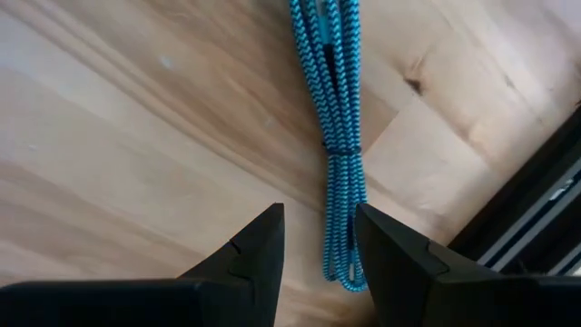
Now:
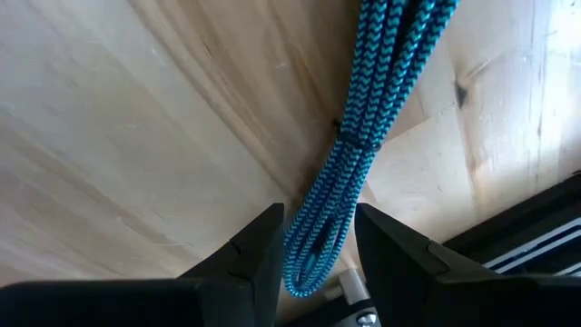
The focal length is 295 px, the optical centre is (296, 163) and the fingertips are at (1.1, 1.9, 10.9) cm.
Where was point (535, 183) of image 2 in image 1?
[541, 126]
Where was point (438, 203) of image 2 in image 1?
[453, 175]
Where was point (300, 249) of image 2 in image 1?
[339, 245]
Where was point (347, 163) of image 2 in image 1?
[340, 169]
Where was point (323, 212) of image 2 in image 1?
[341, 211]
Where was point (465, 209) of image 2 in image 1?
[482, 172]
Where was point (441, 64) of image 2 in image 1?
[385, 72]
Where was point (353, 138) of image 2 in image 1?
[336, 150]
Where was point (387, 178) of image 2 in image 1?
[391, 169]
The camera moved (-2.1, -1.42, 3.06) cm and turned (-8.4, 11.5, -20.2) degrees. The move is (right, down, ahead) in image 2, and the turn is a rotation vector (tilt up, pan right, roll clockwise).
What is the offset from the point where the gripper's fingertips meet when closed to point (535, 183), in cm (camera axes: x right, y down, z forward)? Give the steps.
In image 1: (541, 126)
Lens distortion: small
With the camera's turn undone = (541, 126) rotated by (8.4, -11.5, 20.2) degrees = (461, 157)
Parallax in x = 461 - 535 = -74 px
Pixels from centre = 461 - 296 = 165 px
Depth = (focal length · move right - pixels from centre · move ahead) / parallax = (295 · (-2.1) - 165 · 3.06) / (-74) = (-619.5 - 504.9) / (-74) = -1124.4 / (-74) = 15.2 cm
Right of the camera ≈ 12.5 cm
Down from the camera ≈ 1.1 cm
Offset = (right, down, depth) - fingertips = (12.5, 1.1, 15.2) - (1.1, 1.9, 10.9) = (11.4, -0.8, 4.3) cm
Between the fingers? no
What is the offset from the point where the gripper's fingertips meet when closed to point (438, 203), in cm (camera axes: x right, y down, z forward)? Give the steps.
In image 1: (453, 175)
Lens distortion: small
With the camera's turn undone = (453, 175) rotated by (8.4, -11.5, 20.2) degrees = (379, 172)
Parallax in x = 379 - 438 = -59 px
Pixels from centre = 379 - 296 = 83 px
Depth = (focal length · move right - pixels from centre · move ahead) / parallax = (295 · (-2.1) - 83 · 3.06) / (-59) = (-619.5 - 253.98) / (-59) = -873.48 / (-59) = 14.8 cm
Right of the camera = (x - centre x) · depth / focal length = (438 - 296) · 14.8 / 295 = 7.1 cm
Down from the camera = (y - centre y) · depth / focal length = (203 - 163) · 14.8 / 295 = 2.0 cm
Offset = (right, down, depth) - fingertips = (7.1, 2.0, 14.8) - (1.1, 1.9, 10.9) = (6.0, 0.1, 3.9) cm
Between the fingers? no
